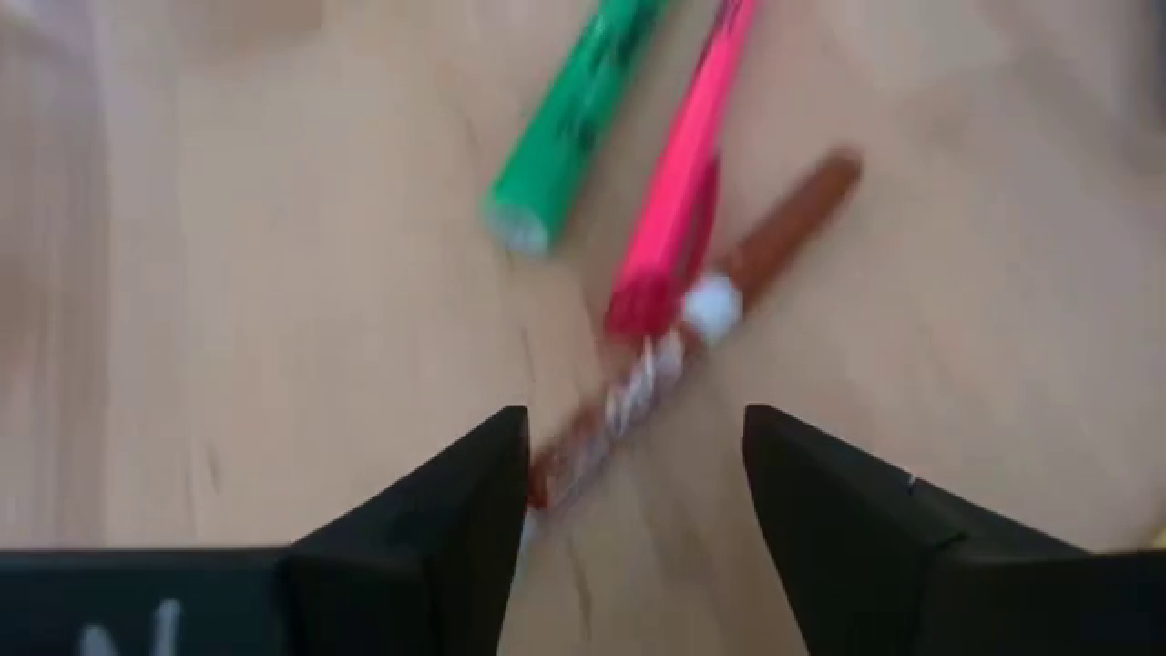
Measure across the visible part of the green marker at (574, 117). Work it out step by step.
Real size ≈ 1.7 cm
Opposite edges: (541, 103), (604, 131)
Size in the image = √((604 − 541)² + (131 − 103)²) = 69 px
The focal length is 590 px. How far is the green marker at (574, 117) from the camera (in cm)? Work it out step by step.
Depth = focal length × real size / size in the image = 590 × 1.7 / 69 = 14.5 cm
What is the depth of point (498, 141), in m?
0.155
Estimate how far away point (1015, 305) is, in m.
0.126
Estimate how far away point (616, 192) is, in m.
0.146
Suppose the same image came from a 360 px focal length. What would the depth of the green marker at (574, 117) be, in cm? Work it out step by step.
Depth = focal length × real size / size in the image = 360 × 1.7 / 69 = 8.9 cm
